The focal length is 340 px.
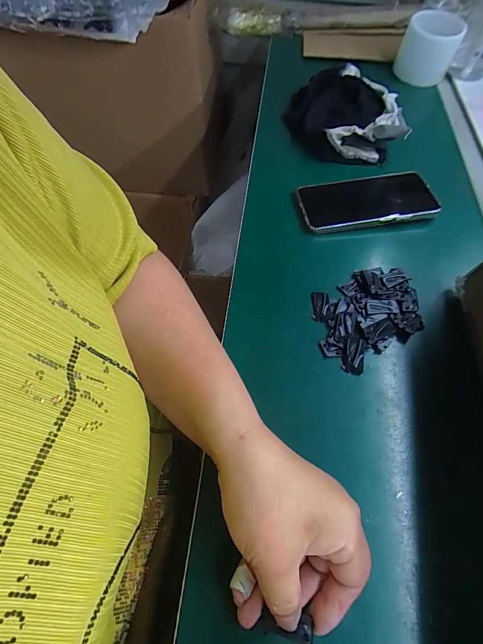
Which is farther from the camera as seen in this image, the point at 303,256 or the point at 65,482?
the point at 303,256

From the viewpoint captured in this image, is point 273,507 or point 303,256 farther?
point 303,256

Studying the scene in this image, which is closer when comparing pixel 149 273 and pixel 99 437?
pixel 99 437

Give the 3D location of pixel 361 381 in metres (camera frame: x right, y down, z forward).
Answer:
(0.111, 0.055, 0.310)

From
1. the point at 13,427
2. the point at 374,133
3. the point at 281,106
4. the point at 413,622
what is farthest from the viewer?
the point at 281,106

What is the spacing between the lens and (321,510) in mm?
193

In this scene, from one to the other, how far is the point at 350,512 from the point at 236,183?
0.891 m

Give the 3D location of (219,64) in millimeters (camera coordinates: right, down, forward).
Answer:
(-62, -707, 922)

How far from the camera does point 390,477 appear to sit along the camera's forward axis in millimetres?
269

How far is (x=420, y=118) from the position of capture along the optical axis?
21.01 inches

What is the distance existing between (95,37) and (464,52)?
62.1cm

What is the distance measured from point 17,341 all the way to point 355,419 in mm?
256

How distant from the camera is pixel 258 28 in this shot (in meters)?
0.676

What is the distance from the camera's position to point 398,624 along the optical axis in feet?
0.733

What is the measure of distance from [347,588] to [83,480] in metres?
0.172

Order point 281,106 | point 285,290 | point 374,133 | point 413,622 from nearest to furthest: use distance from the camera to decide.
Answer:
point 413,622 → point 285,290 → point 374,133 → point 281,106

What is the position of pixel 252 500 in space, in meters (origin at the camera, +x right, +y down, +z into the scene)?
(0.006, 0.103, 0.193)

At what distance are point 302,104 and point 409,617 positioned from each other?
1.931ft

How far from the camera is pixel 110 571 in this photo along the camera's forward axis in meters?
0.167

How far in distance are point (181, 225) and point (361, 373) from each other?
70.1 cm

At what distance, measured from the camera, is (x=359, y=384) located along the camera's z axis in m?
0.308

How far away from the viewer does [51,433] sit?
0.152m

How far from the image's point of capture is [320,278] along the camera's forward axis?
14.41 inches
